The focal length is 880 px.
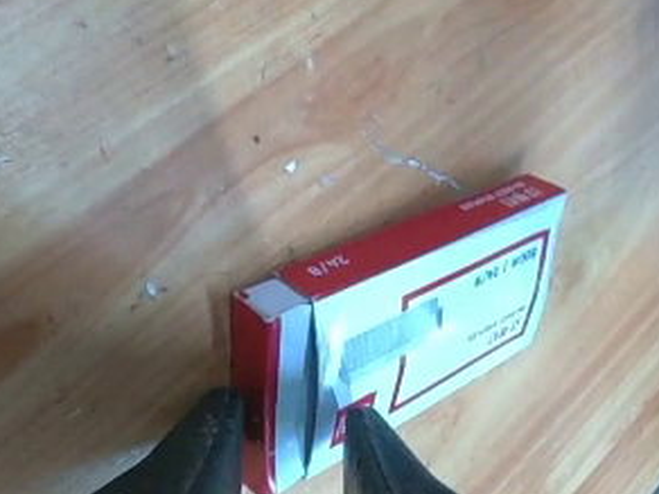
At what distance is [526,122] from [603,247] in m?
0.06

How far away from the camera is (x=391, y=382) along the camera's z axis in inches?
6.32

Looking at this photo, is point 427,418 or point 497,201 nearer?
point 497,201

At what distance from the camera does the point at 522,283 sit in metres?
0.18

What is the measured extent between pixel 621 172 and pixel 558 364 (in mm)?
55

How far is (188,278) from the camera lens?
132 millimetres

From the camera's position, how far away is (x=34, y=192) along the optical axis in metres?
0.11

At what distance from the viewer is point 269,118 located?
5.19 inches

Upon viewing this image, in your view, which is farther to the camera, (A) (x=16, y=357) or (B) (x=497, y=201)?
(B) (x=497, y=201)

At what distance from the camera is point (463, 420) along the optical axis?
0.707ft

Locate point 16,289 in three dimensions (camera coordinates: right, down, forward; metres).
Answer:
(-0.040, 0.006, 0.111)

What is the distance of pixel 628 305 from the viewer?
0.26 metres

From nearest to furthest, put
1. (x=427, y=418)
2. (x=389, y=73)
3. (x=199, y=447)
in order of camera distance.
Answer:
(x=199, y=447), (x=389, y=73), (x=427, y=418)

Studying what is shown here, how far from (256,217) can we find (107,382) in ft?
0.11

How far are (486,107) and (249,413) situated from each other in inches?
2.90

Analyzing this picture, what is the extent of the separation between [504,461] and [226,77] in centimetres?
15.8

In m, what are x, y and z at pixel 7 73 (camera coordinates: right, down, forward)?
(-0.037, -0.020, 0.100)

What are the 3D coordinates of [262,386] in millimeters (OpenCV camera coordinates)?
(-11, 23, 141)

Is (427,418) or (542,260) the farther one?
(427,418)

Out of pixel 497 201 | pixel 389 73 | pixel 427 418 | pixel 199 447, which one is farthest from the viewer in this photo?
pixel 427 418

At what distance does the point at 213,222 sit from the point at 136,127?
2.2 centimetres

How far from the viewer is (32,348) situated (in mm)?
117

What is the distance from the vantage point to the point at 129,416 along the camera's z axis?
0.441ft
